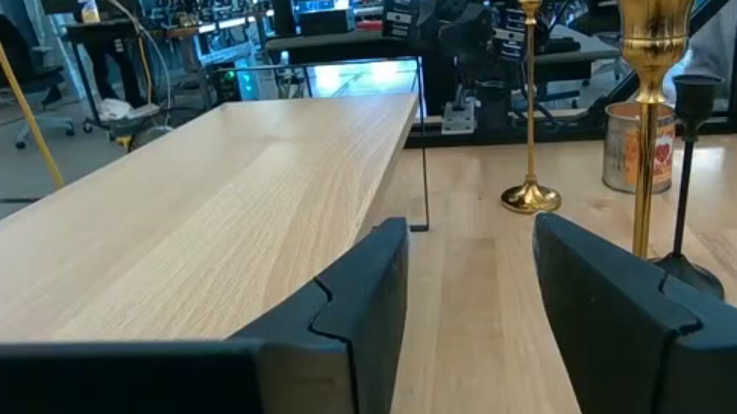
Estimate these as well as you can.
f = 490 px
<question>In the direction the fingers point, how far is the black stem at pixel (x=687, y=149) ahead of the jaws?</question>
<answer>The black stem at pixel (x=687, y=149) is 23.0 centimetres ahead.</answer>
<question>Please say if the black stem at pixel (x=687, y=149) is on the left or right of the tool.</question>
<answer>Right for the black stem at pixel (x=687, y=149).</answer>
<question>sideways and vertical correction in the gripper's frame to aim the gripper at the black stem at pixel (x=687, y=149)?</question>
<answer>To center the black stem at pixel (x=687, y=149) on the tool axis, the gripper moves 17.8 centimetres to the right and 6.5 centimetres down.</answer>
